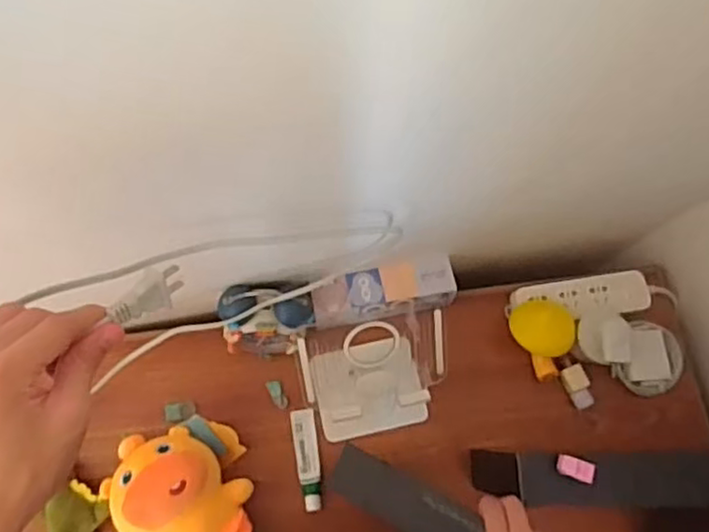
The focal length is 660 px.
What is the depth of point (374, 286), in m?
0.824
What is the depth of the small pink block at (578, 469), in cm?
60.2
